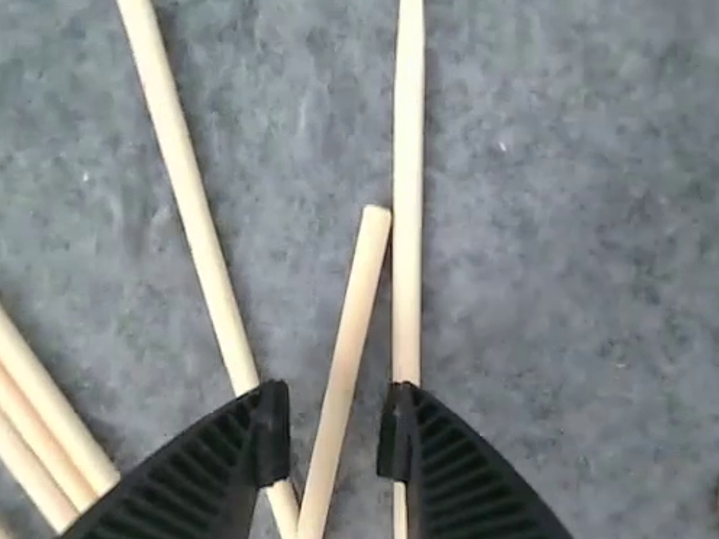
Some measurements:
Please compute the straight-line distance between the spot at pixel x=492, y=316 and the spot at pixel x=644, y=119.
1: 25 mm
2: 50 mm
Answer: 2
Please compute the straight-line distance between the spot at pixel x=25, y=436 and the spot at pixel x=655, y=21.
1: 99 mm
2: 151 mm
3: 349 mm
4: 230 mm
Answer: 2
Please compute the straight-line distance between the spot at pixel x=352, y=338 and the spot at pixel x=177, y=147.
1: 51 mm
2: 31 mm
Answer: 1
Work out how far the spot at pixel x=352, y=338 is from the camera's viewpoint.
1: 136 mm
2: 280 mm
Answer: 1
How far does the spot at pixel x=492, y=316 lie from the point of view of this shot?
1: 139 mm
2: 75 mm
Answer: 1
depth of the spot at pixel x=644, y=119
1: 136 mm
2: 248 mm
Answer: 1
